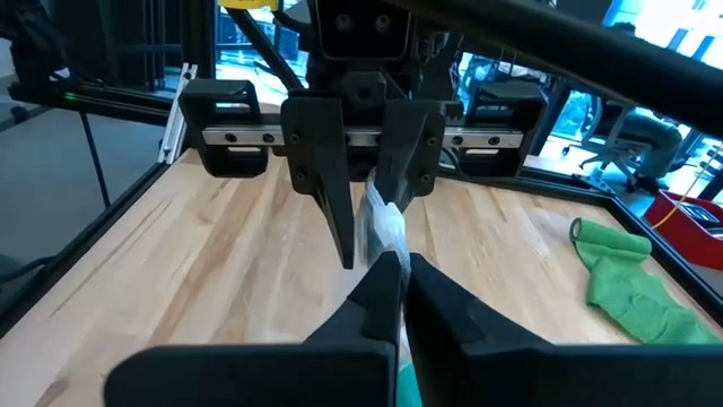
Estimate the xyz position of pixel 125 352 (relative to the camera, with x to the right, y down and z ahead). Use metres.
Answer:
(-0.182, 0.111, 0.273)

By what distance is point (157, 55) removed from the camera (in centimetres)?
244.8

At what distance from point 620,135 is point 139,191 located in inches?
122.48

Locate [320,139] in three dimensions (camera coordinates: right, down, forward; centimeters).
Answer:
(-2.2, -2.9, 16.4)

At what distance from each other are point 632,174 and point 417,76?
327.5cm

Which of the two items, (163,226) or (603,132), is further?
(603,132)

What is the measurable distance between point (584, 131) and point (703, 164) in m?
1.416

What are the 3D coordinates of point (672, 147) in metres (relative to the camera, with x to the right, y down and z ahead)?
(2.160, -0.406, 2.581)

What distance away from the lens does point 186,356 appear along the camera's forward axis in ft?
0.116

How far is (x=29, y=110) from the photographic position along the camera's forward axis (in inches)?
77.48

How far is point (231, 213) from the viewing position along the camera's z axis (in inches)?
17.13

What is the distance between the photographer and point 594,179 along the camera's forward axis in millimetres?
713

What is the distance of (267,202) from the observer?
1.533 ft

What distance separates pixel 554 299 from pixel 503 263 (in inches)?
2.71

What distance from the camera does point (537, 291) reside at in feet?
1.414

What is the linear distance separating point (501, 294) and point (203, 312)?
309 mm

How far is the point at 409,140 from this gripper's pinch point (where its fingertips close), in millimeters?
75

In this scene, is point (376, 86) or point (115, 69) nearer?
point (376, 86)

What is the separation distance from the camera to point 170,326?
299 millimetres

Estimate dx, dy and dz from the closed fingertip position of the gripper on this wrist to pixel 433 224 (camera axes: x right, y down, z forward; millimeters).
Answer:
(78, 8, 393)

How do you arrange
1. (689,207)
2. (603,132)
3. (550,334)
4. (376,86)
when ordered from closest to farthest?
(376,86), (550,334), (689,207), (603,132)

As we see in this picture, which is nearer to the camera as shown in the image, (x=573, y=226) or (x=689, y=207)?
(x=573, y=226)

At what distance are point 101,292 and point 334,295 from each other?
203 mm

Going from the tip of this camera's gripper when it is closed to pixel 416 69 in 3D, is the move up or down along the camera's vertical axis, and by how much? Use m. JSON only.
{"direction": "up", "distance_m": 0.086}

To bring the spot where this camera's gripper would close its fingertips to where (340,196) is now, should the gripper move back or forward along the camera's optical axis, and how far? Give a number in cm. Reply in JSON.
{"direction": "forward", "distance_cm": 4.5}

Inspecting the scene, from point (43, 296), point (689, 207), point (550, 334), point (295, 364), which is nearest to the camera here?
point (295, 364)

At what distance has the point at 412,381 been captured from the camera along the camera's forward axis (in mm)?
263
